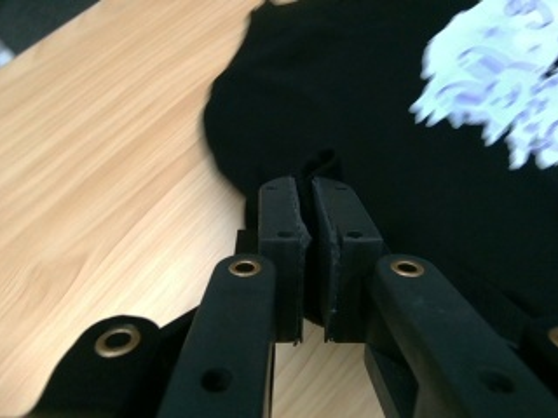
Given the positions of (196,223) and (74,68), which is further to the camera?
(74,68)

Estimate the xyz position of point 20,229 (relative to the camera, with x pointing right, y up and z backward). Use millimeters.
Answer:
(-146, -11, -210)

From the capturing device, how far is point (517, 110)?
202mm

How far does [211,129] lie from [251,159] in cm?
3.2

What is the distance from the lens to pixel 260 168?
20.3 centimetres

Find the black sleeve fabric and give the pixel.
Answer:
[321,164]

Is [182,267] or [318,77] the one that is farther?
[318,77]

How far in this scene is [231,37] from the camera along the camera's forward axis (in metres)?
0.266

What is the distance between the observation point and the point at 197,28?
27.5 cm

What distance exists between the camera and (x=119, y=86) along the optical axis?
25.6cm

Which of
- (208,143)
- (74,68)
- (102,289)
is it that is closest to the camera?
(102,289)

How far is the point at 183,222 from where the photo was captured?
200 mm

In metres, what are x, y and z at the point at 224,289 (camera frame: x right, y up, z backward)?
(-0.010, -0.015, -0.070)

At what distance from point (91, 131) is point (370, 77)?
0.177 meters

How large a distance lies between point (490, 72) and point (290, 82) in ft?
0.373

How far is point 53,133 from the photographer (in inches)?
9.54

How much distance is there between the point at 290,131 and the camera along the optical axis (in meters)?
0.211
